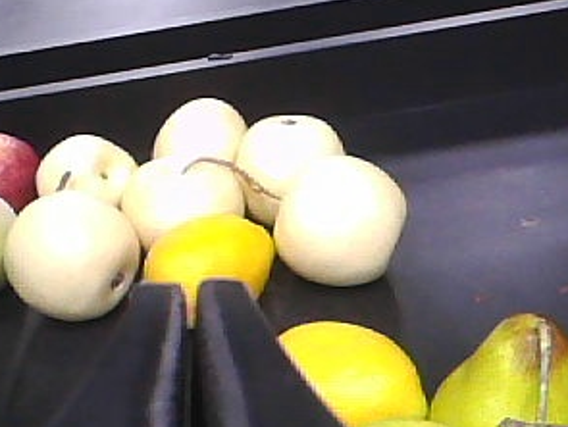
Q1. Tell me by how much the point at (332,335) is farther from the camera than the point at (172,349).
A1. ~38.4 centimetres

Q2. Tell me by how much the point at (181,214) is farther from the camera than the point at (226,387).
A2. ~52.9 centimetres

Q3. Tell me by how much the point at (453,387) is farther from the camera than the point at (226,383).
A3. ~35.8 centimetres

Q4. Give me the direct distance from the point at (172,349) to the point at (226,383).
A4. ~0.8 centimetres

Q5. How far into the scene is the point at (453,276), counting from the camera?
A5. ~61.6 centimetres

